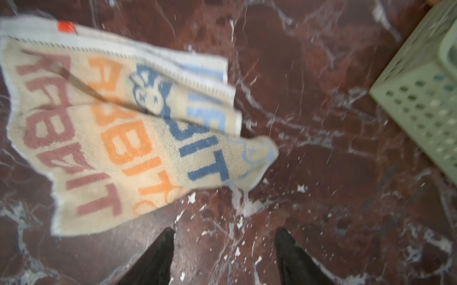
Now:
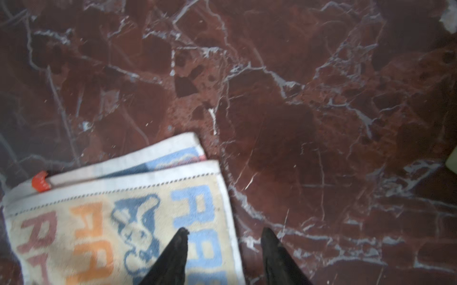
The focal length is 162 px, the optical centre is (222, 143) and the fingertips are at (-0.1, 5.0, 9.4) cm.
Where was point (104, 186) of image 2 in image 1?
[133, 53]
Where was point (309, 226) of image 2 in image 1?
[290, 118]
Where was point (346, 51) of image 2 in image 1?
[324, 11]
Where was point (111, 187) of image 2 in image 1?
[140, 56]
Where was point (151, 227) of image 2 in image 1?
[166, 93]
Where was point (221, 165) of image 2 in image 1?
[234, 63]
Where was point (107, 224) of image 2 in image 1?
[123, 81]
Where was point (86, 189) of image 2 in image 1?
[114, 48]
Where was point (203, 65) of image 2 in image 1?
out of view
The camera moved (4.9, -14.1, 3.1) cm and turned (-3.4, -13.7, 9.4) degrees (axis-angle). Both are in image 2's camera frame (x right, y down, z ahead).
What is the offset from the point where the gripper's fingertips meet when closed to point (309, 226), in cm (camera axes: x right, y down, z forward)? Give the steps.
Match in image 1: (290, 118)
Lens distortion: small
Corrected for the turn = (290, 118) rotated by (3.4, 13.7, -9.4) degrees = (336, 88)
Parallax in y = 88 − 226 = -138 px
Pixels from centre = 88 − 143 = -55 px
Depth = (focal length × move down − pixels from centre × move ahead) ÷ parallax = (162 × (-14.1) − (-55) × 3.1) ÷ (-138) = (-2284.2 − (-170.5)) ÷ (-138) = -2113.7 ÷ (-138) = 15.3 cm
Right of the camera ≈ 8.3 cm
Down from the camera ≈ 7.4 cm
From the fingertips = (right, down, depth) − fingertips = (8.3, 7.4, 15.3) − (-0.1, 5.0, 9.4) = (8.4, 2.4, 5.9) cm
Between the fingers? no
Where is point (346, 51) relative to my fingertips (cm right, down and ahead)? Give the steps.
Match in image 1: (324, 11)
Lens distortion: small
Corrected for the turn = (324, 11) rotated by (3.4, 13.7, -9.4) degrees = (365, -58)
Parallax in y = -58 − 51 = -109 px
Pixels from centre = -58 − 143 = -201 px
Depth = (focal length × move down − pixels from centre × move ahead) ÷ parallax = (162 × (-14.1) − (-201) × 3.1) ÷ (-109) = (-2284.2 − (-623.1)) ÷ (-109) = -1661.1 ÷ (-109) = 15.2 cm
Right of the camera ≈ 11.7 cm
Down from the camera ≈ -8.2 cm
From the fingertips = (right, down, depth) − fingertips = (11.7, -8.2, 15.2) − (-0.1, 5.0, 9.4) = (11.8, -13.2, 5.8) cm
Between the fingers? no
